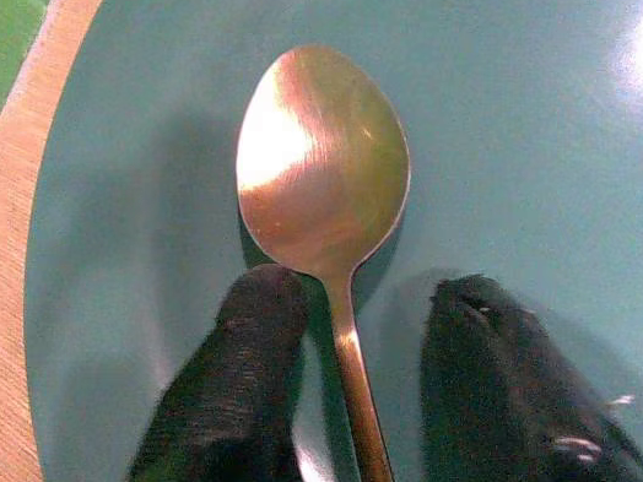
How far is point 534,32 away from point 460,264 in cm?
5.5

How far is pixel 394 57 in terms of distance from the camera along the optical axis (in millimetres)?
120

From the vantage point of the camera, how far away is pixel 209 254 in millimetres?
114

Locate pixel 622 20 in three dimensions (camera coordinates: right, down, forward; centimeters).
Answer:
(6.3, -4.6, 10.5)

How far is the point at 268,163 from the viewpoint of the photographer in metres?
0.111

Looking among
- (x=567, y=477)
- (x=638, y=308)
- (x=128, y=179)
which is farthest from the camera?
(x=128, y=179)

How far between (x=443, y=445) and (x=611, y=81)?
8.2 centimetres

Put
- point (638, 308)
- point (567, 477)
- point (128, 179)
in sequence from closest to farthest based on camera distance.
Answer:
point (567, 477), point (638, 308), point (128, 179)

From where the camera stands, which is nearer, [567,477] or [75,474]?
[567,477]

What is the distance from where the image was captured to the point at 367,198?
0.104m

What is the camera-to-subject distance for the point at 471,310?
0.082 metres

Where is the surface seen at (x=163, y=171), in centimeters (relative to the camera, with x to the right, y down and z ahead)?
(-3.7, -1.7, 11.9)

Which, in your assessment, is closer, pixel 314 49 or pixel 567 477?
pixel 567 477

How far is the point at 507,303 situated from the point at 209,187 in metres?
0.072

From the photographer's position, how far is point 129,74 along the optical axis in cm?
12.4

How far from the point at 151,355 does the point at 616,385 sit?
0.092m

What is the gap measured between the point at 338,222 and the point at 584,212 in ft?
0.165

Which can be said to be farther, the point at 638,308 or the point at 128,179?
the point at 128,179

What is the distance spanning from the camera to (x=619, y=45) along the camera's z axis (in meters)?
0.104

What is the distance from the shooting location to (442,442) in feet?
0.304

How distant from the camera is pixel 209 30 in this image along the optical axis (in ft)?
0.407

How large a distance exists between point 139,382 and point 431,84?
0.093 m

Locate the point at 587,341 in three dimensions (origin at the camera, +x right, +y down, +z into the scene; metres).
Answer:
(0.050, 0.019, 0.093)
